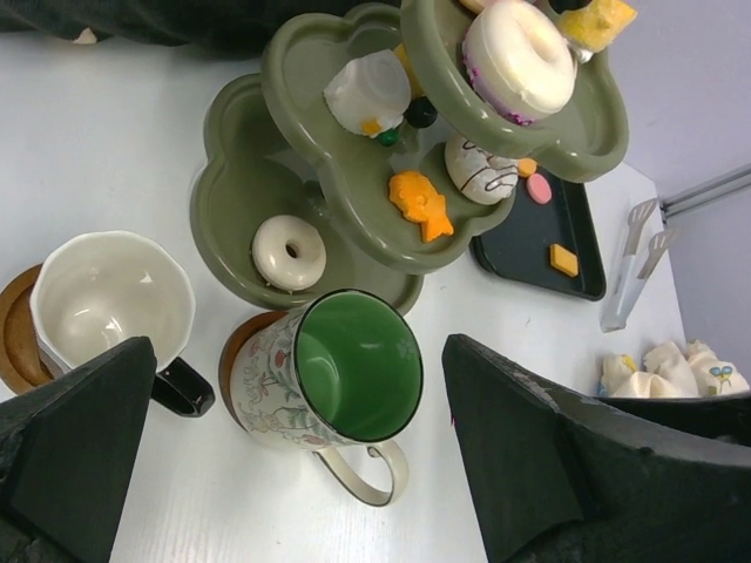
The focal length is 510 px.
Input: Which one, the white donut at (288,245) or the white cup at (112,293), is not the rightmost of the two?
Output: the white cup
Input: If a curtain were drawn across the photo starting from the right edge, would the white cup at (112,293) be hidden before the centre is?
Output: no
